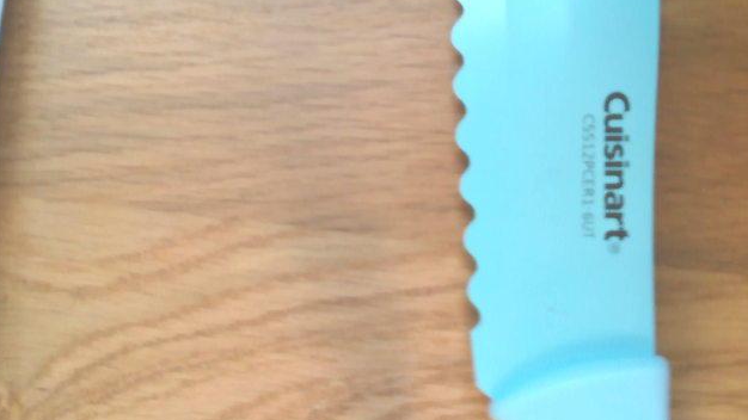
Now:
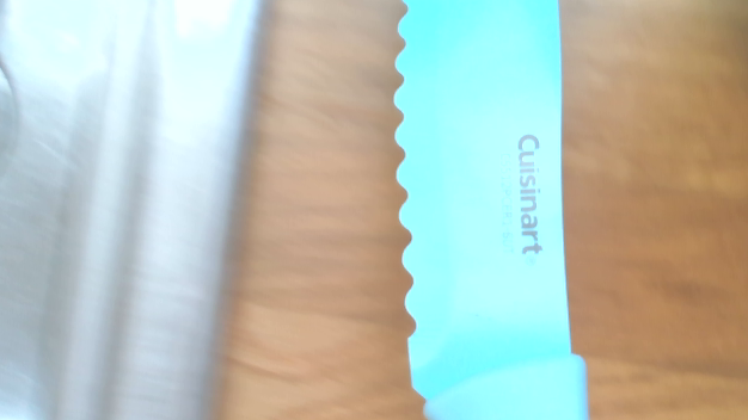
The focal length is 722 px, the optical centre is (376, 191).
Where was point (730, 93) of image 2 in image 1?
out of view
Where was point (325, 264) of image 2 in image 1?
[124, 135]
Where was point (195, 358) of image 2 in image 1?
out of view
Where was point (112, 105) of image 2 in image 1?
out of view
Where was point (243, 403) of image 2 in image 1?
[22, 324]
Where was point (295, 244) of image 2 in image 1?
[81, 109]
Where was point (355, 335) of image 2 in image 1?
[169, 229]
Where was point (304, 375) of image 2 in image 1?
[102, 284]
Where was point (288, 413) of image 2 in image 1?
[84, 334]
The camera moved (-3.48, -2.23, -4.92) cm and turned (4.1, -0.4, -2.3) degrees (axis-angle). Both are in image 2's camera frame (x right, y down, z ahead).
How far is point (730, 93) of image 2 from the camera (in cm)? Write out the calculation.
In image 1: out of view, so can't triangulate
Depth by eye: about 20.2 cm
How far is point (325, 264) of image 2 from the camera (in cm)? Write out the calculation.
In image 1: (124, 135)
Lens distortion: small
With the camera's turn undone = (124, 135) rotated by (-4.1, 0.4, 2.3) degrees = (132, 177)
Shift in x = 132 - 325 = -193 px
Pixels from centre = 132 - 376 = -244 px
Depth = (focal length * move right - pixels from centre * move ahead) / shift = (722 * (-3.48) - (-244) * (-4.92)) / (-193) = (-2512.56 - 1200.48) / (-193) = -3713.04 / (-193) = 19.2 cm
